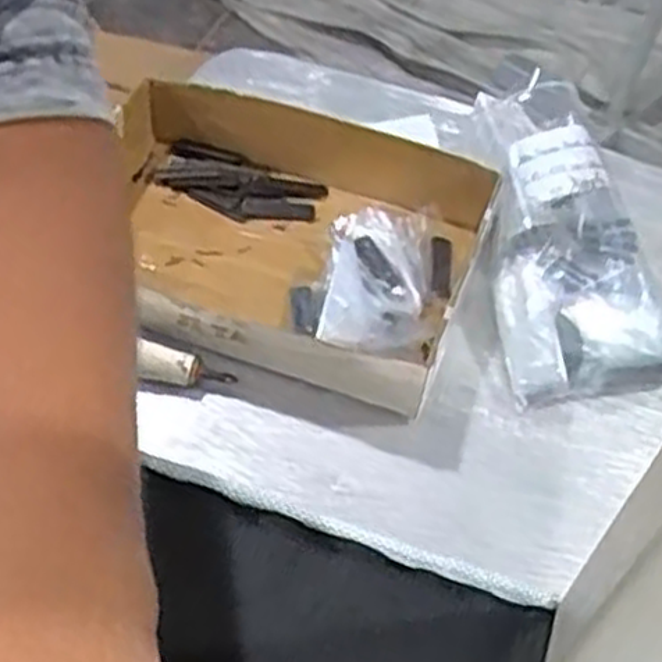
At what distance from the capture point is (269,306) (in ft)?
2.528

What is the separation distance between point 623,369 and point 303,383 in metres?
0.239

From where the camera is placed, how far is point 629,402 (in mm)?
744

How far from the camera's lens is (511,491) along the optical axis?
0.679 metres

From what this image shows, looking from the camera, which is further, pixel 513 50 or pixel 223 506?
pixel 513 50

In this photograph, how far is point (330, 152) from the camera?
33.38 inches

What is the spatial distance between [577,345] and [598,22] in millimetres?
2099

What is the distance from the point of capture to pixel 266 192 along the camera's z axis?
0.851m

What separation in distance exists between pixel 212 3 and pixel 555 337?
6.899 feet

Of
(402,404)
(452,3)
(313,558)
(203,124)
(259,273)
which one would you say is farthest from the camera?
(452,3)

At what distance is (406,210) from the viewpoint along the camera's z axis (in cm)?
83.7

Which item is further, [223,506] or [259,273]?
[259,273]

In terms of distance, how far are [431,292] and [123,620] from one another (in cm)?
60.4

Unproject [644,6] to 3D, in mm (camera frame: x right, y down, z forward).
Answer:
(776, -804, 2506)

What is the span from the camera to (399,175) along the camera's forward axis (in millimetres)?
827

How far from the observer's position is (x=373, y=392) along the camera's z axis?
693mm

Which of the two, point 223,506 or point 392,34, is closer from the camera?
point 223,506

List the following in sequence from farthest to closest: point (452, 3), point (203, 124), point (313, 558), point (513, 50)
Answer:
point (452, 3) > point (513, 50) > point (203, 124) > point (313, 558)

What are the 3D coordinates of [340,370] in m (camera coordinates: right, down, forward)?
(0.006, 0.027, 0.685)

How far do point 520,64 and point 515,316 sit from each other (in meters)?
1.675

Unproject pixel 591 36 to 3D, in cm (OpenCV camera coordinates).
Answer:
(64.8, -73.1, 250.9)

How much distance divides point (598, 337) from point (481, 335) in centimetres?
8.8

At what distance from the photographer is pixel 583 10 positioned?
2.691m
